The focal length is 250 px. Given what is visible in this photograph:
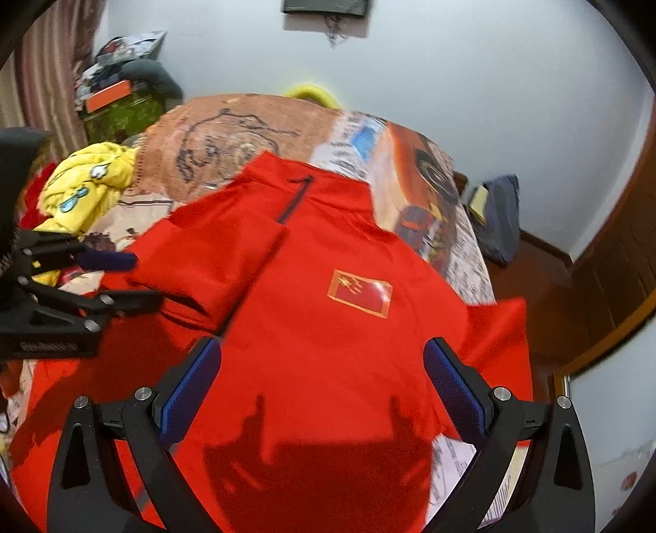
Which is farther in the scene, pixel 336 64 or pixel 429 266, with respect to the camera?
pixel 336 64

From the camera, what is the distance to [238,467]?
5.37 inches

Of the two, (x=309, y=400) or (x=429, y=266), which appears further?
(x=429, y=266)

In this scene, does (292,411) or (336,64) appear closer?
(292,411)

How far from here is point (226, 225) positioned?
0.276m

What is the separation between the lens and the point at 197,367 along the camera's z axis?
8.5 cm

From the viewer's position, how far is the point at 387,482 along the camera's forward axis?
13.6 cm

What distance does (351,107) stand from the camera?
3.631ft

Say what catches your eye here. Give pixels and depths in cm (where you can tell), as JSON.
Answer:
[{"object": "unfolded sleeve", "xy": [498, 327], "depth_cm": 22.1}, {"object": "yellow garment", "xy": [85, 188]}, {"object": "bed", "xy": [229, 135], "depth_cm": 46.9}, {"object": "zip", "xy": [296, 197], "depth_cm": 34.8}, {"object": "red jacket", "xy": [328, 327], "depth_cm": 22.6}]

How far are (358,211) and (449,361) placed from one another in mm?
312

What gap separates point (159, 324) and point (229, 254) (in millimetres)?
104

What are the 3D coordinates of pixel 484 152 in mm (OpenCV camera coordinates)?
(895, -644, 1058)

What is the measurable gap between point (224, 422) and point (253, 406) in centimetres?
2.8

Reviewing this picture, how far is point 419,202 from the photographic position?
451 mm

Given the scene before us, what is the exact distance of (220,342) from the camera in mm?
205

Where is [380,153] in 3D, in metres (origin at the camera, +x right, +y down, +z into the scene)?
(0.121, -0.235, 0.459)

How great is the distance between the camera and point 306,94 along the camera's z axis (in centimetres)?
107.5

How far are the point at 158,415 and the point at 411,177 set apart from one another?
1.785ft
